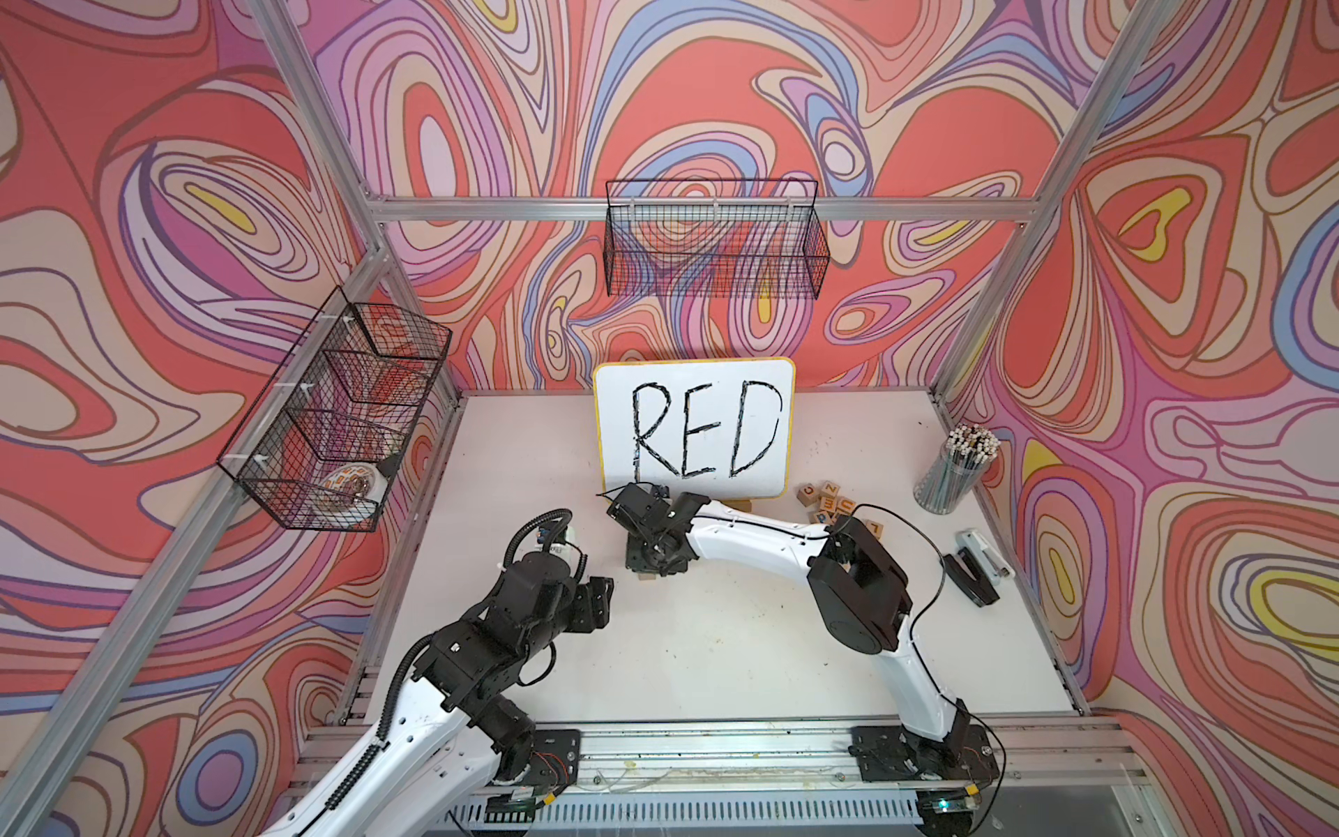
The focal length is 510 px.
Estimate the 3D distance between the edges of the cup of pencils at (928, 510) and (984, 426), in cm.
19.6
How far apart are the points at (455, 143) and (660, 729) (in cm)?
99.9
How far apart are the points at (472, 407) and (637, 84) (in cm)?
76.6
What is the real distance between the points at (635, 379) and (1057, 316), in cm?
72.3
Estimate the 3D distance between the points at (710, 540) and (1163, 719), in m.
0.677
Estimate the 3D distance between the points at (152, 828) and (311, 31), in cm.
100.3
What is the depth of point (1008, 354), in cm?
103.5
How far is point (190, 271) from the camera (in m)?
0.590
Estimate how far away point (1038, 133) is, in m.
0.836
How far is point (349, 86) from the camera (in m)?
0.776
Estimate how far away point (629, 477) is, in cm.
94.3
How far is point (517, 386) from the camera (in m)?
1.248
